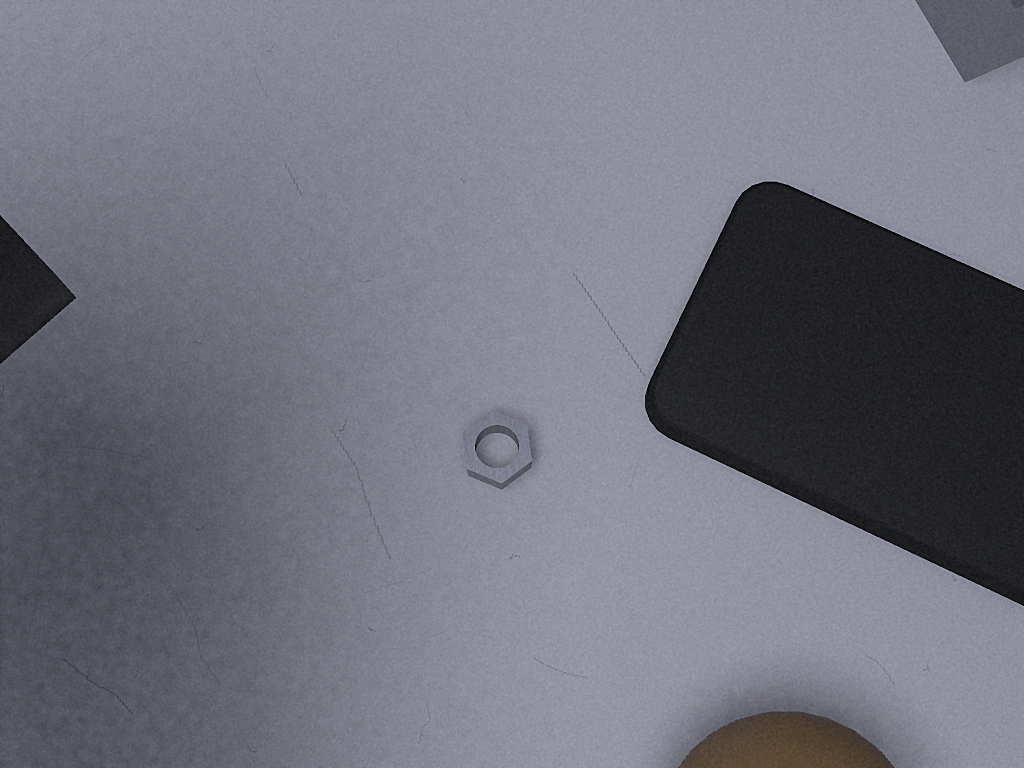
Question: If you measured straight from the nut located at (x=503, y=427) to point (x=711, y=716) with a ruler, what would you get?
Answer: ~3.4 inches

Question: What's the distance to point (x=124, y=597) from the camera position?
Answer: ~13.4 inches

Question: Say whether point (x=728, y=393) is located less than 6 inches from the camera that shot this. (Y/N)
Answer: N

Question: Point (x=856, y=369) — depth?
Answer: ~13.7 inches

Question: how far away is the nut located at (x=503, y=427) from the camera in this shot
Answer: ~13.5 inches

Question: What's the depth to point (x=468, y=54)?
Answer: ~14.9 inches

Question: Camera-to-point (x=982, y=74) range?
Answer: ~14.8 inches

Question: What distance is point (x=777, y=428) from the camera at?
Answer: ~13.5 inches

